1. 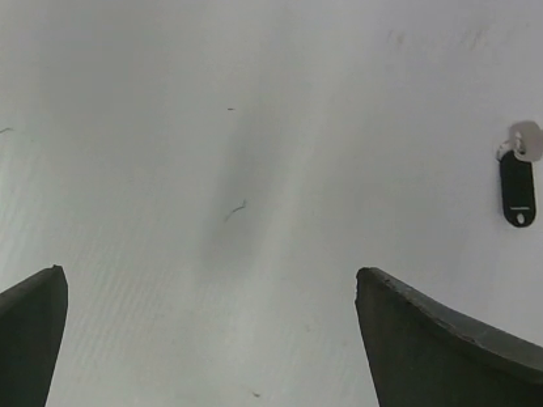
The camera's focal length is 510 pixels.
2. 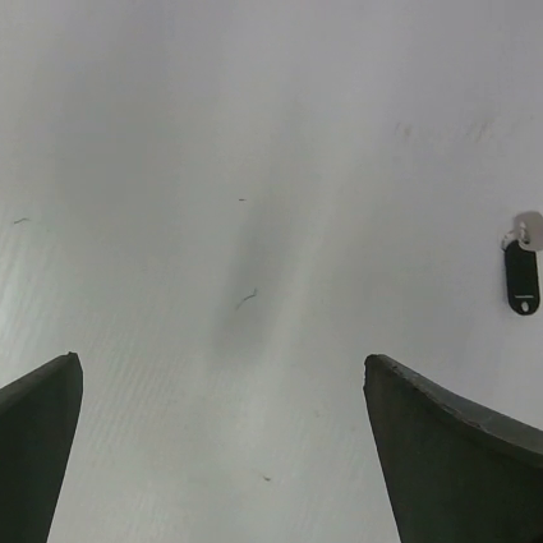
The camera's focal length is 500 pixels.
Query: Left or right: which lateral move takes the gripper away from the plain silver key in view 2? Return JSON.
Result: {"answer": "left"}
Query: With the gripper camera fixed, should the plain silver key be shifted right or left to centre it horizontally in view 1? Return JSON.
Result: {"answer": "left"}
